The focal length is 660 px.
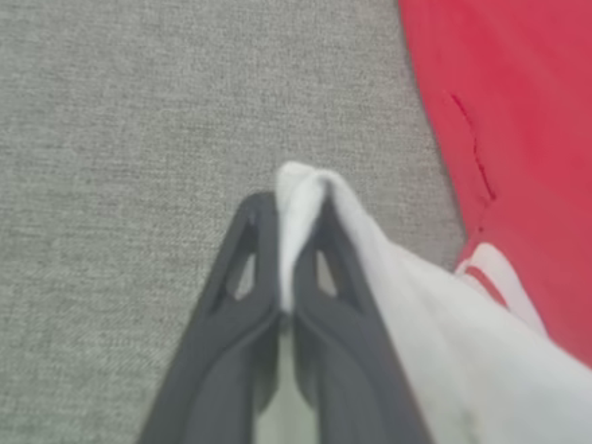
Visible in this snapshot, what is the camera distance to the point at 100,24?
0.727ft

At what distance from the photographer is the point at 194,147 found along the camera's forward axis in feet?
0.637

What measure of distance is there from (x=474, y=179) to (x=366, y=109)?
4.3 cm

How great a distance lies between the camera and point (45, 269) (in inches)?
6.51

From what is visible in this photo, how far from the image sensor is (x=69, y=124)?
0.193m

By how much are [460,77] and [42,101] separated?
138 mm

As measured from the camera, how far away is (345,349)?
0.076 m

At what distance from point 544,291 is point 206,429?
0.420 feet

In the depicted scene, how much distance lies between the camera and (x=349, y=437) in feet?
0.226

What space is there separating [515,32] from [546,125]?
53 millimetres

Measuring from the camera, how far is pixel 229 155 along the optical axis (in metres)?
0.194

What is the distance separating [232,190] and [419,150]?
0.062 metres

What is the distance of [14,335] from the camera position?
15.6 cm

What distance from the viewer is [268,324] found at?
0.080 meters

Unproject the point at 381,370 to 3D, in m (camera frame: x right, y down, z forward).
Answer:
(0.009, 0.016, 0.074)

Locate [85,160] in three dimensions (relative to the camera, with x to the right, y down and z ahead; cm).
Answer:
(-5.9, -1.8, 18.6)

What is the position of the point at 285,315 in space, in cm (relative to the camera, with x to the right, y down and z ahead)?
(-0.1, 1.1, 8.3)
